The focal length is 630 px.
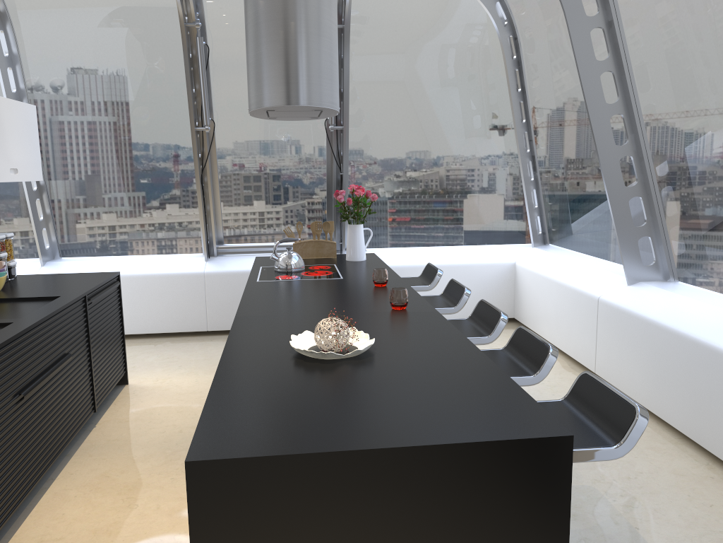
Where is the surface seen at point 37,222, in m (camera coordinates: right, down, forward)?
(-3.03, -0.46, 5.86)

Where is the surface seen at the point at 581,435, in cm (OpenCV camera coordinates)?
(68, 50, 193)

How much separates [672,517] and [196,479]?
7.46ft

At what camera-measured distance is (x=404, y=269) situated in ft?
20.2

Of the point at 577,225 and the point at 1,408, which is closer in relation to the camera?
the point at 1,408

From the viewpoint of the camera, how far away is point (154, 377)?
4.84 metres

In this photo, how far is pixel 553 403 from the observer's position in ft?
7.20

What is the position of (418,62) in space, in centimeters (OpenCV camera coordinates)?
(53, -195, 586)

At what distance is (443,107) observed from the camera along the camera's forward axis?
6.06 metres

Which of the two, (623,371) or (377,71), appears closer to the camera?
(623,371)

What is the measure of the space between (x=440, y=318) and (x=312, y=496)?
1.51 metres

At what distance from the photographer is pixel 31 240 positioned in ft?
20.2

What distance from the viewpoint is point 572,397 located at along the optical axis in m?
2.19

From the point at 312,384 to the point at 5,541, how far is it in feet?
5.59

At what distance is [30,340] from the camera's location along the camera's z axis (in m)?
2.97

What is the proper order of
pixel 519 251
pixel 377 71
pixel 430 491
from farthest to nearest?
pixel 519 251 → pixel 377 71 → pixel 430 491

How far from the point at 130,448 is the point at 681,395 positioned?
3162mm

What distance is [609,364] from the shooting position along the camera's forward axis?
173 inches

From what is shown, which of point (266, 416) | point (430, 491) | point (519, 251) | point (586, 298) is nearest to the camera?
point (430, 491)

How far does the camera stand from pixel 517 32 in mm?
5744

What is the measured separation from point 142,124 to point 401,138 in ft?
8.02

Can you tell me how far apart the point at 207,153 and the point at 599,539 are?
4.54 meters

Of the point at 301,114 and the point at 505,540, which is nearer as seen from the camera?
the point at 505,540
